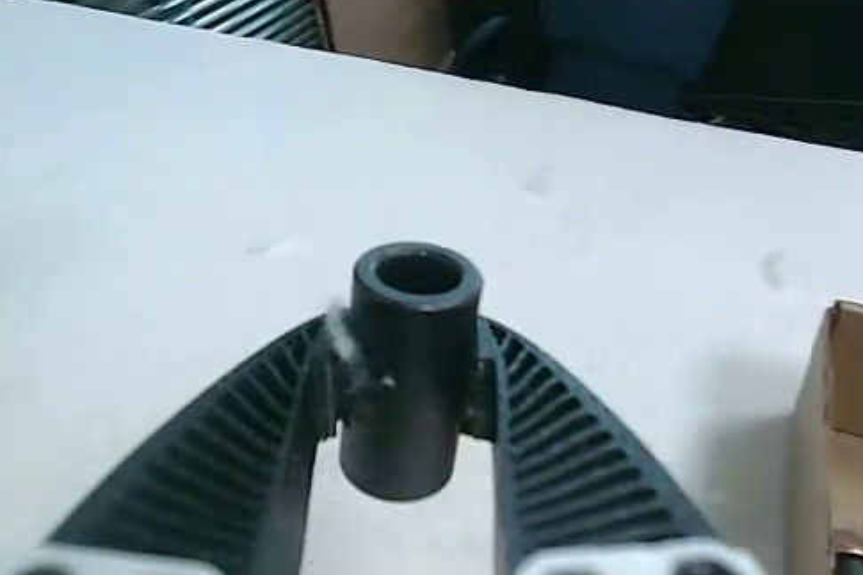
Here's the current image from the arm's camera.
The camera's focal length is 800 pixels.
<question>Would you mind estimating how wide the black sleeve is? (in centimetres)</question>
<answer>roughly 2.0 cm</answer>
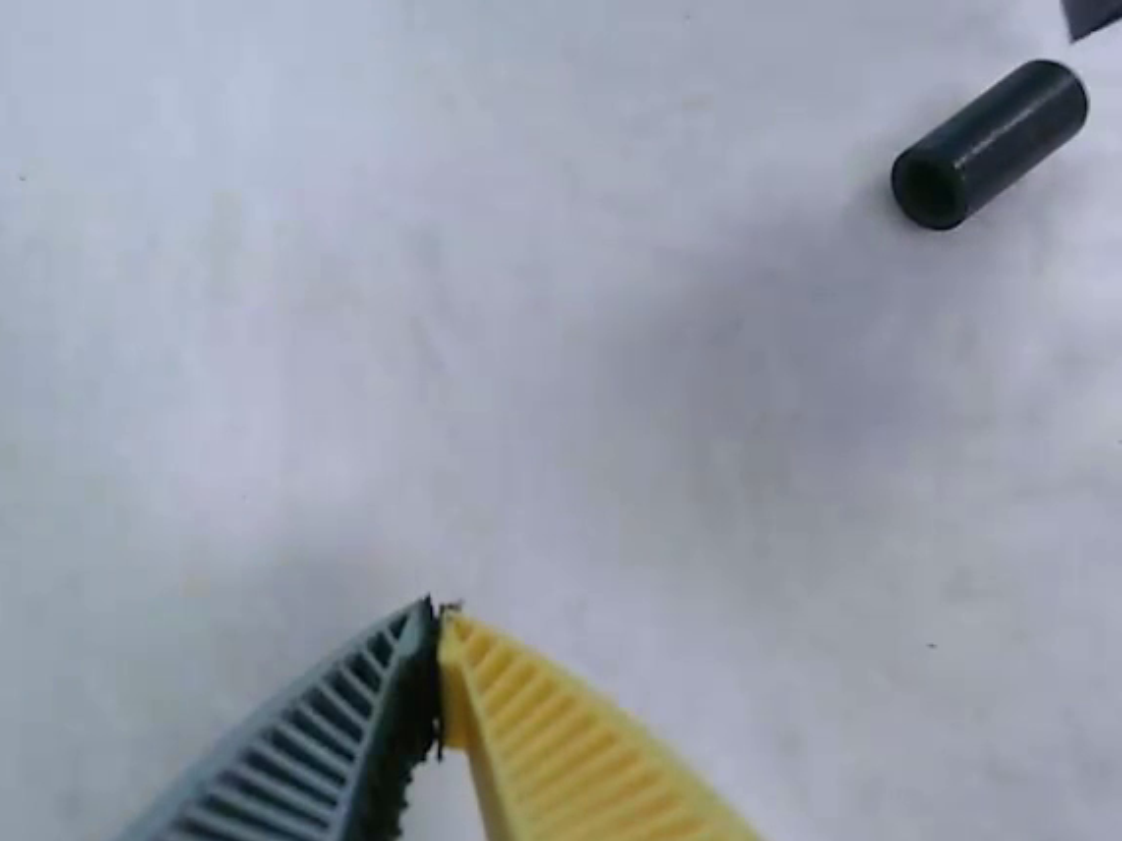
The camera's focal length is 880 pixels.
<question>Would you mind estimating how wide the sleeve is? (in centimetres)</question>
<answer>roughly 1.7 cm</answer>
